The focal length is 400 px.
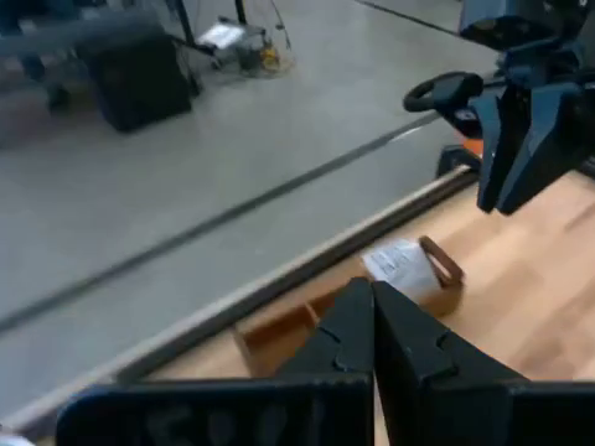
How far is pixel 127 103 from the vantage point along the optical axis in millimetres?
2463

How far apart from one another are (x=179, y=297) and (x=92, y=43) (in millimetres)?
1531

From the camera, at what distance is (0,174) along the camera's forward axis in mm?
2360

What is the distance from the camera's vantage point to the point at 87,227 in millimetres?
1956

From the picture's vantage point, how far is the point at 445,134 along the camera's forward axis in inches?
87.05

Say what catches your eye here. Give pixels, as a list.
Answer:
- tray [309, 325]

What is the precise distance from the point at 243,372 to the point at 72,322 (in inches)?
53.66

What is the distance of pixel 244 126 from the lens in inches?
99.14

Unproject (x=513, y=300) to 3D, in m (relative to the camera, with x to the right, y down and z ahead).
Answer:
(0.256, 0.092, 0.450)

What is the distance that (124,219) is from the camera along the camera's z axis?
6.449ft

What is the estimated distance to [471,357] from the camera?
0.063 metres

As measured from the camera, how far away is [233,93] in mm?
2860

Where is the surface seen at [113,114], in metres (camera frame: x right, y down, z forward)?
(-1.072, -0.637, 2.471)

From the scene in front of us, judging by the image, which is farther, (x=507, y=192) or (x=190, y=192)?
(x=190, y=192)

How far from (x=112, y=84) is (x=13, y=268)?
3.670 feet

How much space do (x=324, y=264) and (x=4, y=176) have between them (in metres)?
2.470

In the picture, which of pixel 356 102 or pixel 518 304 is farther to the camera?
pixel 356 102

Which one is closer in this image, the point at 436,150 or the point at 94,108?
the point at 436,150
